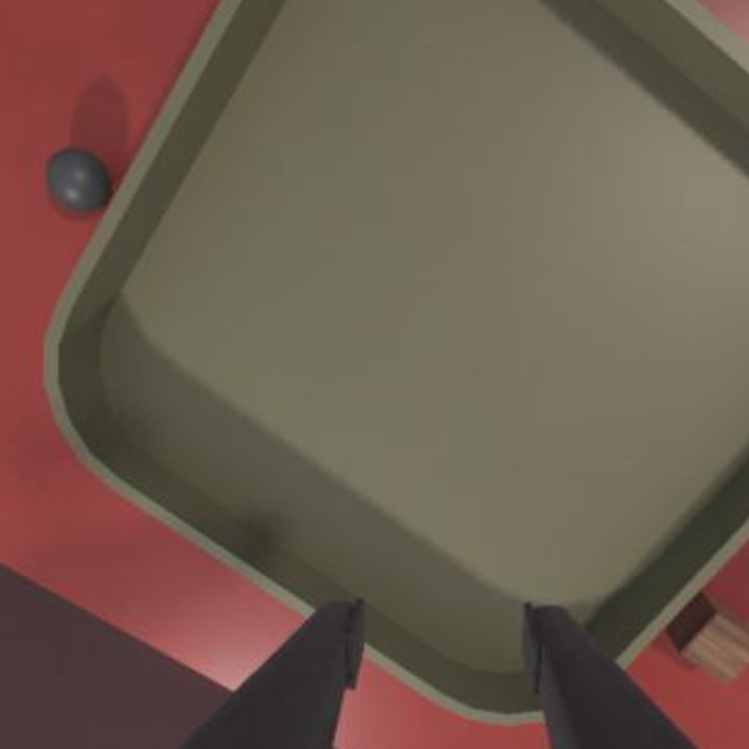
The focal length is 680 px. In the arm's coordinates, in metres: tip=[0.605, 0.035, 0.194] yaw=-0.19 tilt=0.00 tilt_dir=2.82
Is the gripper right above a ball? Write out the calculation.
Ball: at (78, 179)
Where the gripper would land: (448, 419)
Error right in the image ≈ -0.166 m
Error up in the image ≈ 0.109 m
Image right, in the arm's axes = (cos(yaw), sin(yaw)) = (cos(-0.19), sin(-0.19)) = (0.982, -0.189)
Image up, in the arm's axes = (-sin(yaw), cos(yaw)) = (0.189, 0.982)
Move = error right × image right + error up × image up = -0.166 × (0.982, -0.189) + 0.109 × (0.189, 0.982) = (-0.142, 0.138) m
Goal = tip + move = (0.605, 0.035) + (-0.142, 0.138) = (0.463, 0.173) m
Distance to move = √((-0.142)² + 0.138²) = 0.198 m
Lined up (within 0.02 m)? 0.198 ≥ 0.02, so no
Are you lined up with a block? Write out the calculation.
Block: at (714, 639)
Where the gripper would land: (448, 419)
Error right in the image ≈ 0.138 m
Error up in the image ≈ -0.108 m
Image right, in the arm's axes = (cos(yaw), sin(yaw)) = (cos(-0.19), sin(-0.19)) = (0.982, -0.189)
Image up, in the arm's axes = (-sin(yaw), cos(yaw)) = (0.189, 0.982)
Move = error right × image right + error up × image up = 0.138 × (0.982, -0.189) + (-0.108) × (0.189, 0.982) = (0.115, -0.132) m
Goal = tip + move = (0.605, 0.035) + (0.115, -0.132) = (0.720, -0.097) m
Distance to move = √(0.115² + (-0.132)²) = 0.175 m
Lined up (within 0.02 m)? 0.175 ≥ 0.02, so no
